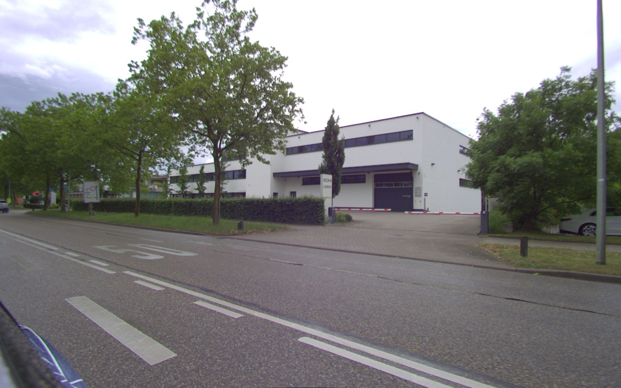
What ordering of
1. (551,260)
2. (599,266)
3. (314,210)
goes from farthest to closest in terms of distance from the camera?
(314,210)
(551,260)
(599,266)

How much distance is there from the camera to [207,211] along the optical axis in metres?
27.0

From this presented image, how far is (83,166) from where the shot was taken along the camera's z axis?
36185mm

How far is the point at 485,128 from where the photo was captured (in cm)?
1661

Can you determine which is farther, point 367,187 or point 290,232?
point 367,187

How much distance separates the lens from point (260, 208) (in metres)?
23.0

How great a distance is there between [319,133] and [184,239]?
25.9 meters

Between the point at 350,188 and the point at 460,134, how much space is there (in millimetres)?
15499

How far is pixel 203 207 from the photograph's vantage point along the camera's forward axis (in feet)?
89.2

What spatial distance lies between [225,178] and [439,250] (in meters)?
41.1

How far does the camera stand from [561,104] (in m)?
14.3

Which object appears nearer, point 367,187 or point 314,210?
point 314,210

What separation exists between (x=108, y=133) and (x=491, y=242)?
24.6 metres

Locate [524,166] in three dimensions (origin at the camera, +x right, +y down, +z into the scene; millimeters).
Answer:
(8126, -970, 12013)

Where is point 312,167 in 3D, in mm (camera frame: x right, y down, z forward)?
(783, -2954, 38758)

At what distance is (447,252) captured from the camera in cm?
1033

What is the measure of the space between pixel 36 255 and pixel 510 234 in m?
18.1

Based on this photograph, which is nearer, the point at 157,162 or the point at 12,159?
the point at 157,162

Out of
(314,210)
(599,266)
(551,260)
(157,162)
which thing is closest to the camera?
(599,266)

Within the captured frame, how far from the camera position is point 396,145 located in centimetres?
3171

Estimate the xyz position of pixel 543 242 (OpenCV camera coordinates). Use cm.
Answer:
(886, 180, 1201)

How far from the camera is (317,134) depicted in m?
38.4

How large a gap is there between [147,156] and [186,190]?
28.4m
